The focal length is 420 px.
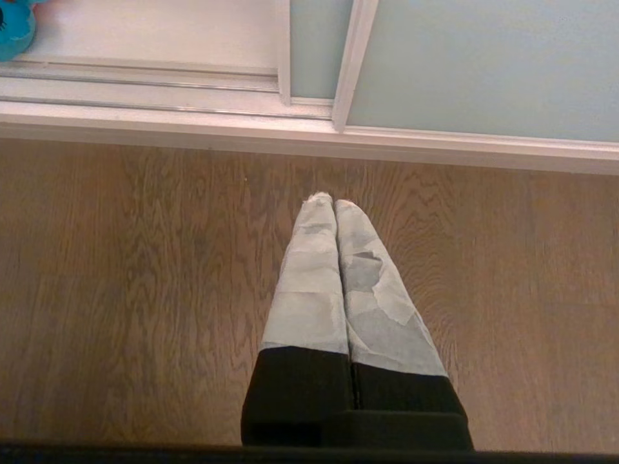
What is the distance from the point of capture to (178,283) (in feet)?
2.122

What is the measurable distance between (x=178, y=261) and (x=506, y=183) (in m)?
0.572

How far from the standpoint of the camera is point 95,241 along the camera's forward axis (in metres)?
0.649

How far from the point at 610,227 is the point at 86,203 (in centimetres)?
89.6

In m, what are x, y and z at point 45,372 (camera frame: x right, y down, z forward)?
(-0.403, 0.215, 0.602)

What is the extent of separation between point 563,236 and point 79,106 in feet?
2.705

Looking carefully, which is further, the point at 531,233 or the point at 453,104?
the point at 531,233

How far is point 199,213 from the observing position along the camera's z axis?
67.3 centimetres

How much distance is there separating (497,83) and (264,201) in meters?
0.376

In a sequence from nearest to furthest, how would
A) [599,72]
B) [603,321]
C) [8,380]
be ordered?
[599,72] → [8,380] → [603,321]

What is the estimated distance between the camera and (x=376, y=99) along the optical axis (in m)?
0.540

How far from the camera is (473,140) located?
2.099 feet

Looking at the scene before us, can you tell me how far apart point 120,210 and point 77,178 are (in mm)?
95

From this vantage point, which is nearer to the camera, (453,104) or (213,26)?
(453,104)

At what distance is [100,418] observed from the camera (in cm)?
59.6

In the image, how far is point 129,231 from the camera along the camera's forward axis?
657mm

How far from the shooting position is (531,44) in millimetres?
431

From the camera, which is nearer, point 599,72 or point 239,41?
point 599,72

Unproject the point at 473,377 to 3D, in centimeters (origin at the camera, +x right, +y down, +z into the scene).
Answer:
(25.9, 23.2, 65.9)

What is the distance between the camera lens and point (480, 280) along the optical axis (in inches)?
27.16

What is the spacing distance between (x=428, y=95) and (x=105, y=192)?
521 millimetres

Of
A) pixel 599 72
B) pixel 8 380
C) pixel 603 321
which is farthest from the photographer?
pixel 603 321

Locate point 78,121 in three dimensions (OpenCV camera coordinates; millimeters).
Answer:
(-362, -174, 625)
